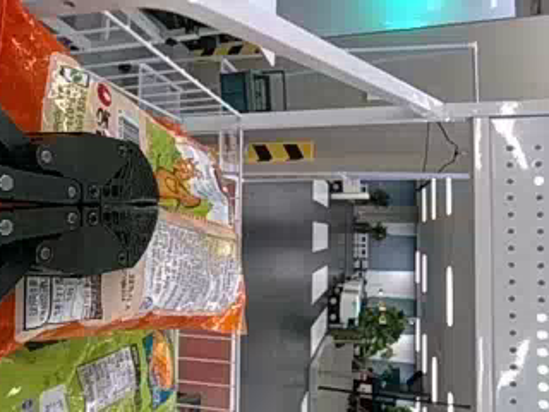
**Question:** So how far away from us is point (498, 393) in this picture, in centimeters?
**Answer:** 34.6 centimeters, roughly.

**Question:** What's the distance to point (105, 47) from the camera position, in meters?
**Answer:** Looks like 1.413 meters.

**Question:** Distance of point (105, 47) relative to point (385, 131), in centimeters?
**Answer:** It comes to 139.0 centimeters.

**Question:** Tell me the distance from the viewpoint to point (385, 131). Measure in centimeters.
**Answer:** 200.4 centimeters, roughly.

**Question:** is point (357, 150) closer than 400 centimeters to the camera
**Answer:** yes

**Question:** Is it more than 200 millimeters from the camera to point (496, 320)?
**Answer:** yes

